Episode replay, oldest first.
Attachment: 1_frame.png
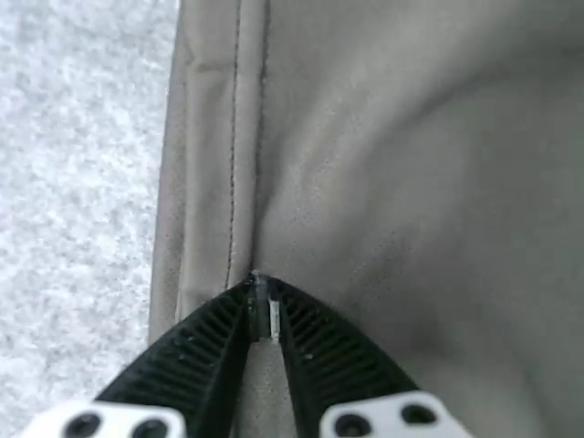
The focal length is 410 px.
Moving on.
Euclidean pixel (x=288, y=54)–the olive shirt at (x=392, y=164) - 4 cm
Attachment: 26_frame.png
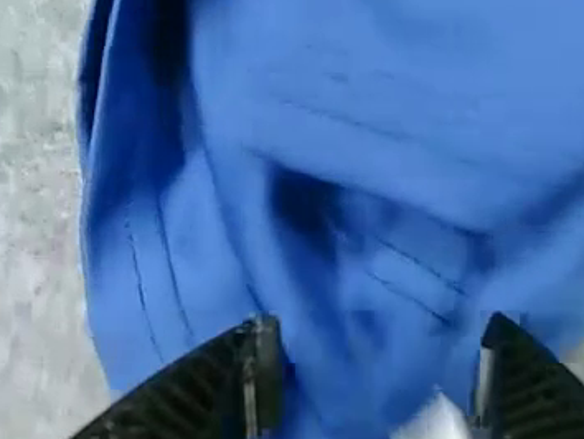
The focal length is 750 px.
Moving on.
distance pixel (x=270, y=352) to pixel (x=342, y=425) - 2 cm
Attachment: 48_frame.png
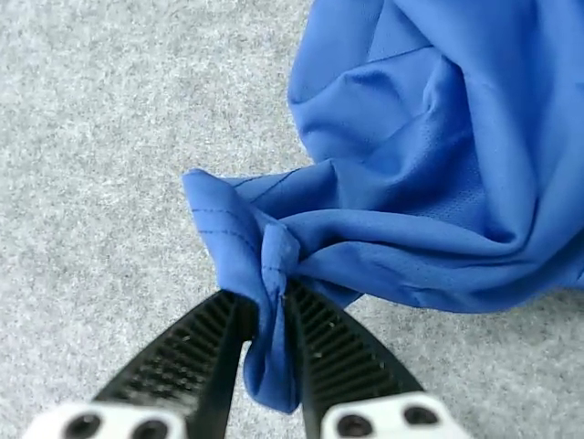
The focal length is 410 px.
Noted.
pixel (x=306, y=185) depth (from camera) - 15 cm
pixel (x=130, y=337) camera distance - 23 cm
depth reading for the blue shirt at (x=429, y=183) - 15 cm
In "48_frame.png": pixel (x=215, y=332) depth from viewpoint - 10 cm
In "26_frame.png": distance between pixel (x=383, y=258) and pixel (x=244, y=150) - 3 cm
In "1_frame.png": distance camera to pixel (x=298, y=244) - 11 cm
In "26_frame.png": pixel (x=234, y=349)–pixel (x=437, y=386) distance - 4 cm
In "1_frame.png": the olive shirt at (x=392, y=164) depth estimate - 11 cm
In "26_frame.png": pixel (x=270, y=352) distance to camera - 12 cm
